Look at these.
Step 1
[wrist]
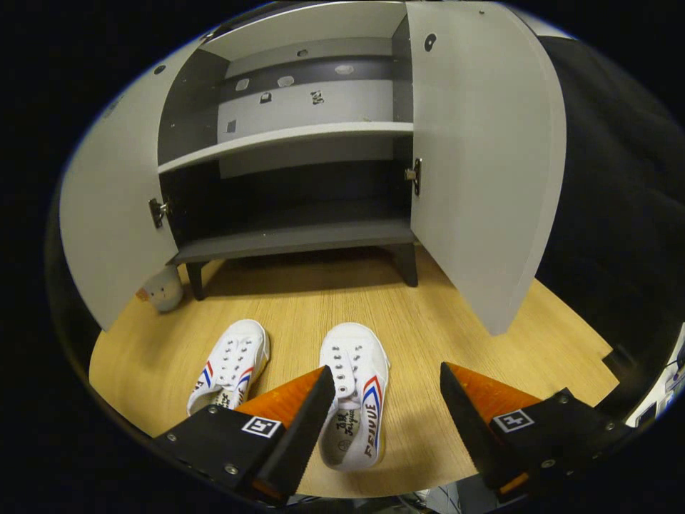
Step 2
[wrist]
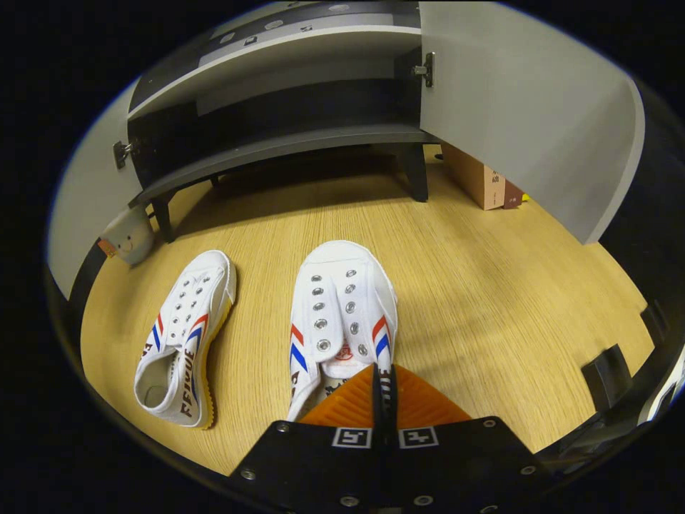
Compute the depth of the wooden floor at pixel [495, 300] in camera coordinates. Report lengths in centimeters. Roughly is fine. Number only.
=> 17
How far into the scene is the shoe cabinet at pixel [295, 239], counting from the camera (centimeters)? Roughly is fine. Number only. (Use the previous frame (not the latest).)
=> 36
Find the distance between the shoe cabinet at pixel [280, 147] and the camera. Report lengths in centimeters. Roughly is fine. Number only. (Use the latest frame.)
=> 23
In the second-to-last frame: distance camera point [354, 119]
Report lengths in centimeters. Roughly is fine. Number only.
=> 51
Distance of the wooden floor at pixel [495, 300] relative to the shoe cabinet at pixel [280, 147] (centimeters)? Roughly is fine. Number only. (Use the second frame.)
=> 29
